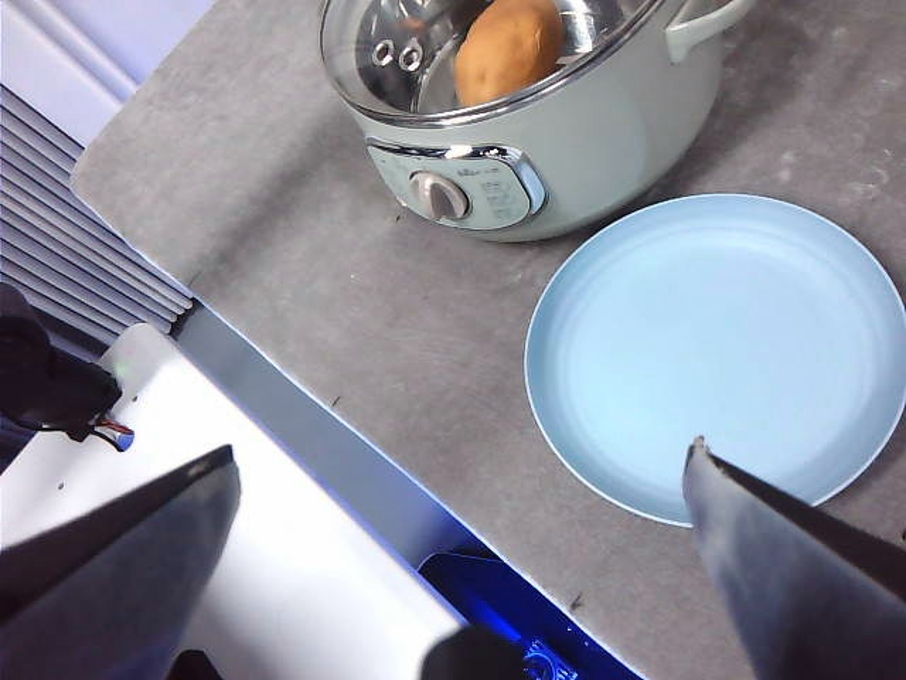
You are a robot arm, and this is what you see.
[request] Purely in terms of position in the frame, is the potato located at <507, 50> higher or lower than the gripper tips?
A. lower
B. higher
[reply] B. higher
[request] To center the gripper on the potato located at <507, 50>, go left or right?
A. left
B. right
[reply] B. right
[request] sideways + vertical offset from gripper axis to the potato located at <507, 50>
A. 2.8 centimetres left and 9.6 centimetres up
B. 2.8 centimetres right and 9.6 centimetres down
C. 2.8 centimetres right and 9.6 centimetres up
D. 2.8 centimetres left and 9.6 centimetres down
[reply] C. 2.8 centimetres right and 9.6 centimetres up
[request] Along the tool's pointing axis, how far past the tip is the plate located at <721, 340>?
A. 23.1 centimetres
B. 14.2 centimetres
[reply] A. 23.1 centimetres
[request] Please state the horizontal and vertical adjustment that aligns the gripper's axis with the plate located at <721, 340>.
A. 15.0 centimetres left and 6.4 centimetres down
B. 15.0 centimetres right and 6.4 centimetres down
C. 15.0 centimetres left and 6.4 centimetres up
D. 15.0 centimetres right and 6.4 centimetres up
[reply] B. 15.0 centimetres right and 6.4 centimetres down
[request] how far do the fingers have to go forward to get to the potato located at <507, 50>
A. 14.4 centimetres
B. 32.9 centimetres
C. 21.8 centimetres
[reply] B. 32.9 centimetres
